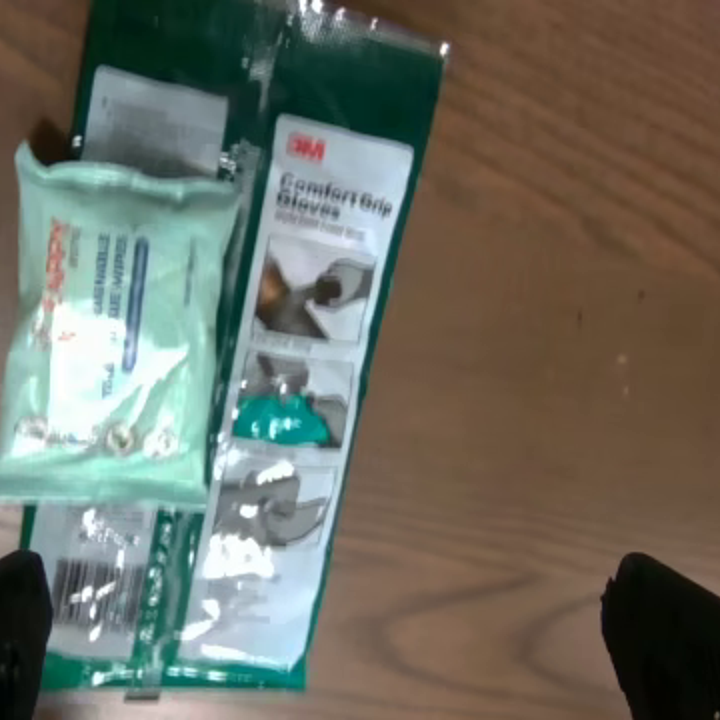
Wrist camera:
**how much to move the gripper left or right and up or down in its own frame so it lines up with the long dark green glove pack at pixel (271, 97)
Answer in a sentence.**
It's 21 millimetres left and 54 millimetres up in the gripper's frame.

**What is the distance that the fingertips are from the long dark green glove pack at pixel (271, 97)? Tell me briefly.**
207 millimetres.

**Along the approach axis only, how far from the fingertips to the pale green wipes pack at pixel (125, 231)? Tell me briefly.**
That'd be 150 millimetres.

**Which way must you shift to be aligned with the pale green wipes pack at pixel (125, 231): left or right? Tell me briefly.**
That's left.

